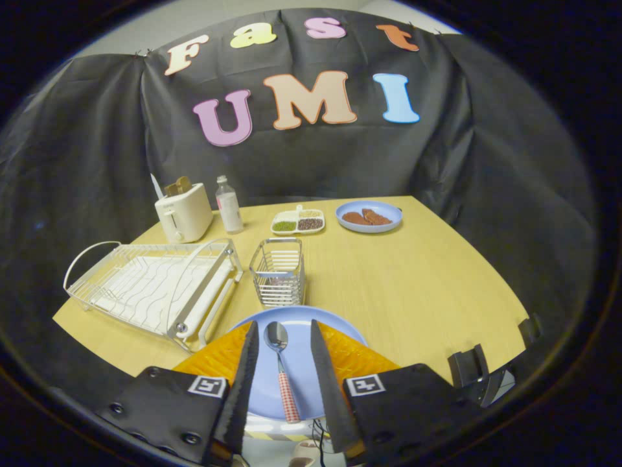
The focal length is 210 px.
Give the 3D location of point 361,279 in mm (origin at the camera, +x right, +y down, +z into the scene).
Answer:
(99, 100, 394)

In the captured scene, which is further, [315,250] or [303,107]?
[303,107]

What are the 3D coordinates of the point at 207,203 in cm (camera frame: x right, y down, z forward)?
(-35.6, -12.2, 66.9)

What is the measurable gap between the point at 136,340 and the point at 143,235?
2.182 ft

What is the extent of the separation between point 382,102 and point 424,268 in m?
0.748

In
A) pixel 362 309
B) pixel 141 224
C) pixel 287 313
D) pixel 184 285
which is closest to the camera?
pixel 287 313

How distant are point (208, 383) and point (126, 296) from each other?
508 mm

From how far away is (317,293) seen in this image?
1.230ft

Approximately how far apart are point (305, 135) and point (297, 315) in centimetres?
76.0

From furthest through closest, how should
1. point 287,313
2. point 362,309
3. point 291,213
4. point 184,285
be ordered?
1. point 291,213
2. point 184,285
3. point 362,309
4. point 287,313

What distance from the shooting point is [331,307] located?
0.341 m

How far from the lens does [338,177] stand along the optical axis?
2.761ft

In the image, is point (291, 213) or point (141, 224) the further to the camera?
point (141, 224)

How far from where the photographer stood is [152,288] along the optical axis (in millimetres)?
378

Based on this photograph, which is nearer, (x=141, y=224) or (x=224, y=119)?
(x=224, y=119)

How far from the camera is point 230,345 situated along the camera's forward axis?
0.101 m

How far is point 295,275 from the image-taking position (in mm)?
305

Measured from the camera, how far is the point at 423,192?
0.796 m

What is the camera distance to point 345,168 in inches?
32.30

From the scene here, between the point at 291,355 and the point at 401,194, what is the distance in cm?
78.5

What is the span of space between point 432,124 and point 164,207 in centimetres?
103.6

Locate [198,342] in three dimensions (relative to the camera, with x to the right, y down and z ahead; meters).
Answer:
(-0.179, 0.203, 0.266)

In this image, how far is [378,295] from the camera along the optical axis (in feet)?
1.151
